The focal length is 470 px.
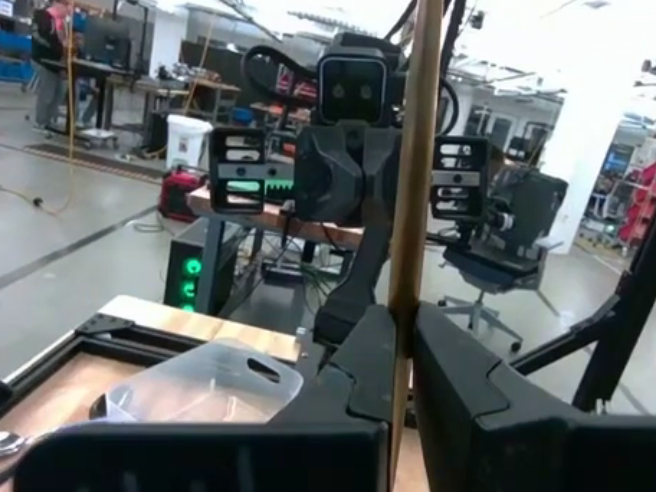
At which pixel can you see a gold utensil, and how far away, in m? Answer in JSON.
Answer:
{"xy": [415, 200], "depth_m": 0.098}

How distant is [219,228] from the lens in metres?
1.77

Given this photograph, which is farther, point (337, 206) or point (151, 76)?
point (151, 76)

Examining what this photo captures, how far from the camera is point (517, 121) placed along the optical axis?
195.31 inches

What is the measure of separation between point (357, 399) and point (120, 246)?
3.53m

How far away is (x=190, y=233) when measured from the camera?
2.28 meters

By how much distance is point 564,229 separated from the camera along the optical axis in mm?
4699

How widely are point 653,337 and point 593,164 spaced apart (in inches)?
71.19

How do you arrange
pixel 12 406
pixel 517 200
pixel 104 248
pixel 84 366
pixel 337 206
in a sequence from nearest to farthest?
pixel 337 206 → pixel 12 406 → pixel 84 366 → pixel 517 200 → pixel 104 248

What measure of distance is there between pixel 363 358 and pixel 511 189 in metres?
2.78

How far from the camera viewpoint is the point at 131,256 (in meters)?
3.18

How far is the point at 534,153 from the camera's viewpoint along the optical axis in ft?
15.82

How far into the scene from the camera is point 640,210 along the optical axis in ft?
16.58

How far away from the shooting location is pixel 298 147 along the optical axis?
292 mm

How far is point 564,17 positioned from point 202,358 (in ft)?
16.95

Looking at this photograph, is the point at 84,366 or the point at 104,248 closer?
the point at 84,366

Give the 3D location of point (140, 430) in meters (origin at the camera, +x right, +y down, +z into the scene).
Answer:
(-0.014, 0.014, 0.036)

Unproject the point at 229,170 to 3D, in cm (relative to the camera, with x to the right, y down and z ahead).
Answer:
(-6.5, -5.0, 31.4)
